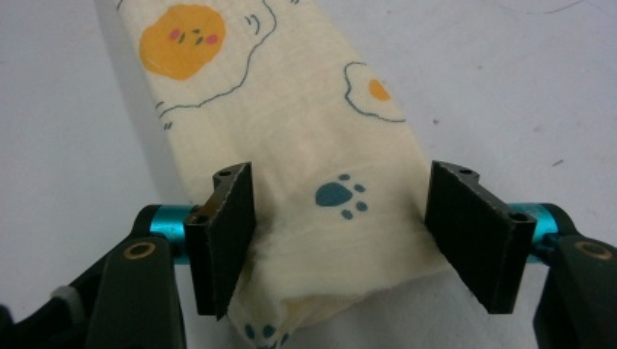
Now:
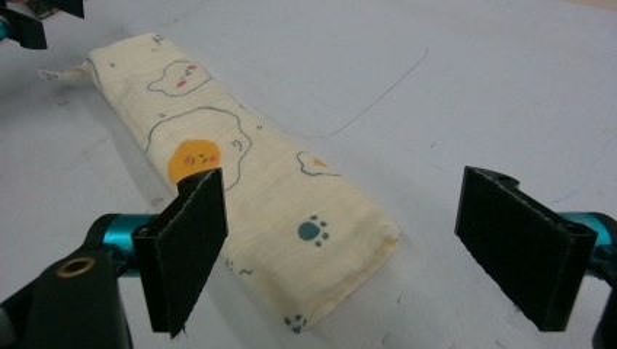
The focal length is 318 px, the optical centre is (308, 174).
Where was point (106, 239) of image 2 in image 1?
on the gripper
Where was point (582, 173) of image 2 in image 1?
out of view
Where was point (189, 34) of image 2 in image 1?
out of view
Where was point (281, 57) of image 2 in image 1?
out of view
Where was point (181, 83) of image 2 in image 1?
out of view
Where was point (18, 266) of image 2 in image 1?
[69, 79]
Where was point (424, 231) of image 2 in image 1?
out of view
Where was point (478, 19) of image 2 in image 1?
out of view
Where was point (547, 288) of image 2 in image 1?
on the gripper
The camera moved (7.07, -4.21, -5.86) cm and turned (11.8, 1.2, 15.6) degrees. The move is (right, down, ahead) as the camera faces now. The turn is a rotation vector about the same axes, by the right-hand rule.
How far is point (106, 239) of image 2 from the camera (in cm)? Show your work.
Match in image 1: it moves with the camera, so can't triangulate
Depth ≈ 7.0 cm
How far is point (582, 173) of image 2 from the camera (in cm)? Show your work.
Match in image 1: out of view, so can't triangulate
Depth ≈ 17.2 cm
